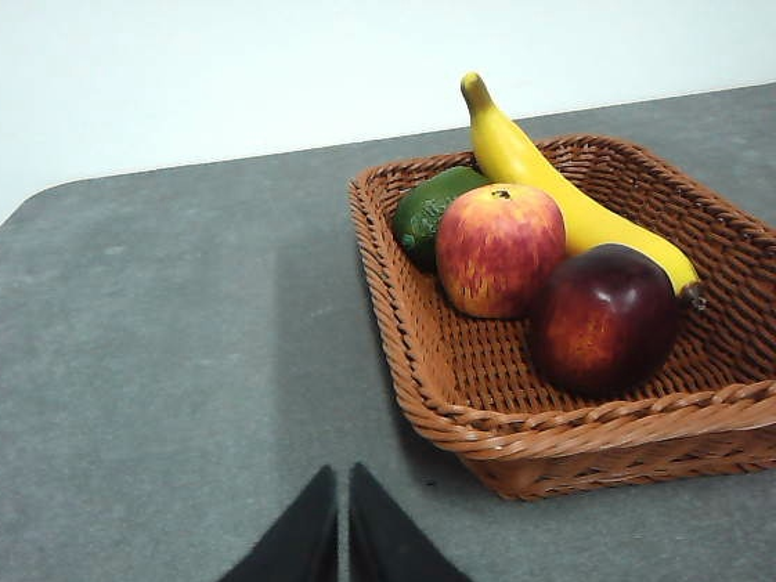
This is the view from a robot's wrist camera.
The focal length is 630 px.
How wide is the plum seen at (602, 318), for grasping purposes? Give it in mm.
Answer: That'd be about 59 millimeters.
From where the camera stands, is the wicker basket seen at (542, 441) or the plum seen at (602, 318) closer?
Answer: The wicker basket is closer to the camera.
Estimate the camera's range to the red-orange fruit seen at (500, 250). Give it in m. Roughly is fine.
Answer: About 0.32 meters.
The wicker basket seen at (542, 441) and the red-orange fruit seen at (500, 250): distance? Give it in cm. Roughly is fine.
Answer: About 14 centimeters apart.
